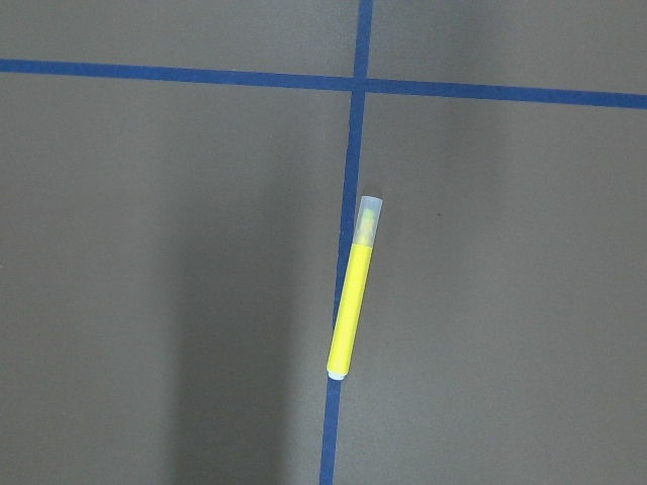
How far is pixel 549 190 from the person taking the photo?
0.34 meters

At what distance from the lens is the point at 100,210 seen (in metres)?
0.36

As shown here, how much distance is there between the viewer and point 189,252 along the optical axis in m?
0.35

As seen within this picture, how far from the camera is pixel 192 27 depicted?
0.35 m

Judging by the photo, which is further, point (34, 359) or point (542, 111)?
point (34, 359)

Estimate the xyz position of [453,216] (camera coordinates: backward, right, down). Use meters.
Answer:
(-0.341, 0.095, -0.018)

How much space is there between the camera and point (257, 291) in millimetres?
350

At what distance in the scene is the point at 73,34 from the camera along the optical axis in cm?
35.8

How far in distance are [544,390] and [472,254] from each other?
0.366ft

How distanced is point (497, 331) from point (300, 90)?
0.23m

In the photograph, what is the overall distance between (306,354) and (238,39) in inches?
9.50

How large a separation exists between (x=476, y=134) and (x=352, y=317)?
0.527 ft

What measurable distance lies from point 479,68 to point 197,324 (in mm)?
282

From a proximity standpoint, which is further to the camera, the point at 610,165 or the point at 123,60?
the point at 123,60

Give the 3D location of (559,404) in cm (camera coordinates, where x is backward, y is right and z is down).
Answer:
(-33.7, 17.1, 11.9)

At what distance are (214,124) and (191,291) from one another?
0.13 meters

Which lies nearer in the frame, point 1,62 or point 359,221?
point 359,221

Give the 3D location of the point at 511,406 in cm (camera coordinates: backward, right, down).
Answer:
(-33.9, 13.6, 12.1)

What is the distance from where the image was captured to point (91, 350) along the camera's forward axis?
14.12 inches

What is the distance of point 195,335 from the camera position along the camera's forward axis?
353 mm

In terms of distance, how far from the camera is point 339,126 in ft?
1.13
